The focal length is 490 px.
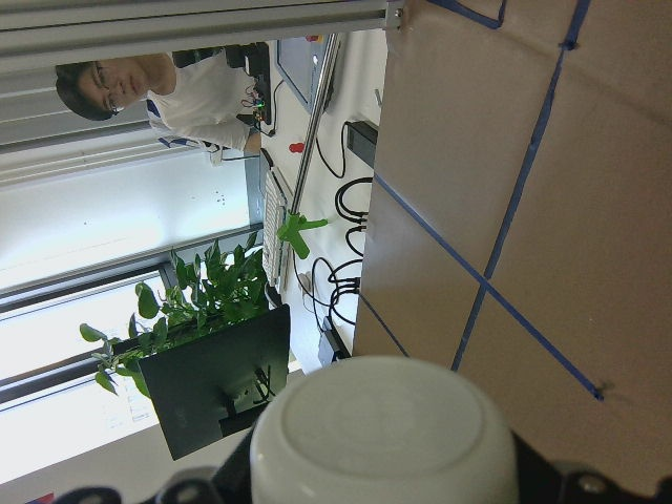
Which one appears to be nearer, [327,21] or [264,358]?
[327,21]

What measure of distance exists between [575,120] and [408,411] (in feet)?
1.14

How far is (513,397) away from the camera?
546 millimetres

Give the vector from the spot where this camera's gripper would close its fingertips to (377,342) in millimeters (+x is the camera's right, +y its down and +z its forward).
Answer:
(56, 98, 679)

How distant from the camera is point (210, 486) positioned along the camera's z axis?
0.10 meters

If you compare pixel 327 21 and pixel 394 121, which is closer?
pixel 327 21

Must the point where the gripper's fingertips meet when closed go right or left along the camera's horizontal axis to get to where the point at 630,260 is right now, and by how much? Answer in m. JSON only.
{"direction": "right", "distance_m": 0.212}

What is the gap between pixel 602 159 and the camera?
370 mm

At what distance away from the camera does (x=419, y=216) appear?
0.61 m

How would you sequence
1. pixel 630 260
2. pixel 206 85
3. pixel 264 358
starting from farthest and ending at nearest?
1. pixel 206 85
2. pixel 264 358
3. pixel 630 260

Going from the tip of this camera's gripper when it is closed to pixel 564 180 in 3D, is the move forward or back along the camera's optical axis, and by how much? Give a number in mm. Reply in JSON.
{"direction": "forward", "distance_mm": 247}

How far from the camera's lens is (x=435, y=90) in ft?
1.71

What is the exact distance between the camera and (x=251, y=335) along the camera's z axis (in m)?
1.03

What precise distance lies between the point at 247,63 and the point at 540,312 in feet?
3.04

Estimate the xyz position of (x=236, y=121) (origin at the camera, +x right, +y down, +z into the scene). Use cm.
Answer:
(-33.6, -43.3, 161.6)

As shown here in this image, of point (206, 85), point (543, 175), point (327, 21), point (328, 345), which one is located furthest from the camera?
point (206, 85)

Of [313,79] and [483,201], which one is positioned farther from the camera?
[313,79]

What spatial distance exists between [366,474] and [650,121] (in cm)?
34.0

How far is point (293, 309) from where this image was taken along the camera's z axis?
150.5cm

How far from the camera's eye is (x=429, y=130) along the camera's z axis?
54.8 centimetres

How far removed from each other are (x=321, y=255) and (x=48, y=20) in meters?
0.83

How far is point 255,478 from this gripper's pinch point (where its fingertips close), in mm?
62

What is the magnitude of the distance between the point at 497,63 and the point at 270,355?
0.84 m

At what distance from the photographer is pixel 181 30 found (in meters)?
0.43

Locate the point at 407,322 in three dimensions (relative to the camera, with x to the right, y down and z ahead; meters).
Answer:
(0.103, 0.105, 0.722)

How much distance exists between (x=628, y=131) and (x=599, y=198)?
57 millimetres

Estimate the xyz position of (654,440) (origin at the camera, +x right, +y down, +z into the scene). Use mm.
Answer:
(259, 155, 397)
